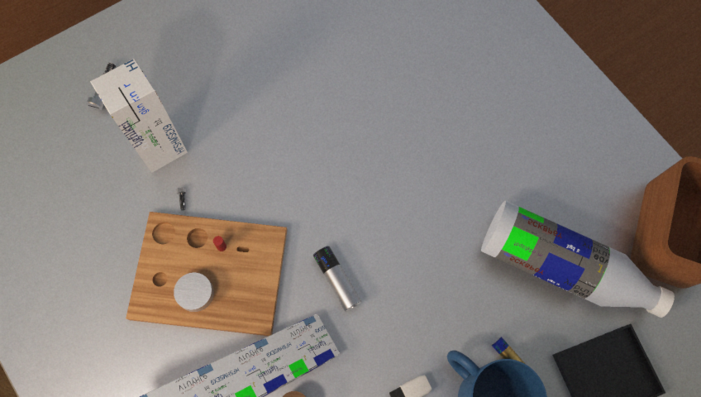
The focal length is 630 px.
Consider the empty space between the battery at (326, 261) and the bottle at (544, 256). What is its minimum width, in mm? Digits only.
141
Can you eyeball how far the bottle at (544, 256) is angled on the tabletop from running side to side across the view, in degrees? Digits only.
25
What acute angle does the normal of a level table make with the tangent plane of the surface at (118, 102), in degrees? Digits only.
90
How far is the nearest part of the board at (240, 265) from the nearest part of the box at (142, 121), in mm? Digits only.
50
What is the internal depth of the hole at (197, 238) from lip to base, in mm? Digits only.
10
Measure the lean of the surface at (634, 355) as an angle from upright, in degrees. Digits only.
89
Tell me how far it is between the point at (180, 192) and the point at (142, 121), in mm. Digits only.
112
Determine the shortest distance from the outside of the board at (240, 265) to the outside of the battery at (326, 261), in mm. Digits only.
33
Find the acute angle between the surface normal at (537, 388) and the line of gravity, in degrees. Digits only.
88
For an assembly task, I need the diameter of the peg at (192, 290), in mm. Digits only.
39
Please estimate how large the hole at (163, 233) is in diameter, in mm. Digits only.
25
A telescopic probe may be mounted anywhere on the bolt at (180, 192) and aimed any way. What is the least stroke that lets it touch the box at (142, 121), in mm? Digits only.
34
